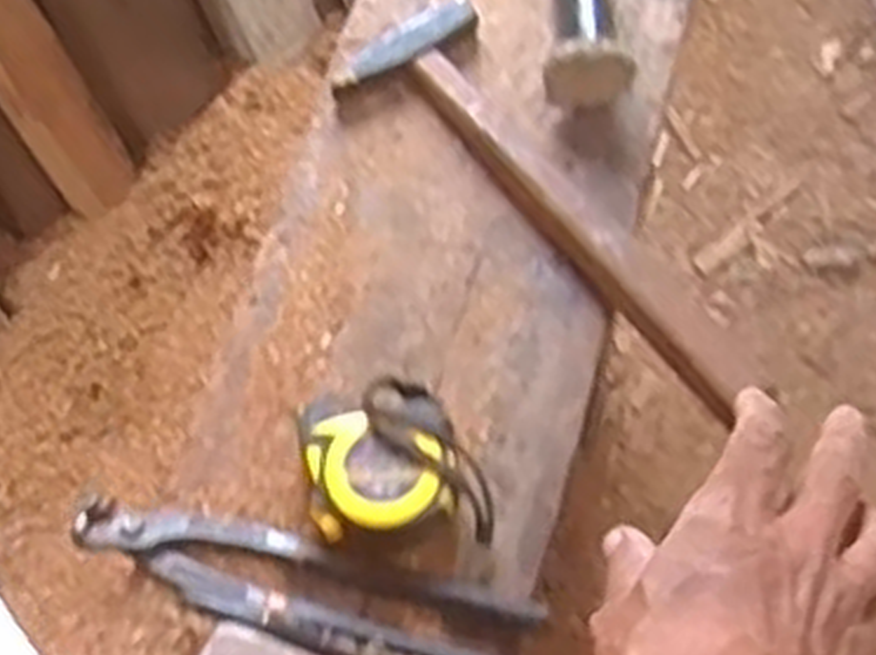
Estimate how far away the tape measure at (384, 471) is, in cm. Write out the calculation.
Edges: (302, 467), (481, 467)
Actual size ≈ 8.4 cm
Size in the image = 481 - 302 = 179 px
Focal length ≈ 1340 px
Depth = focal length × actual size / size in the image = 1340 × 8.4 / 179 = 62.9 cm
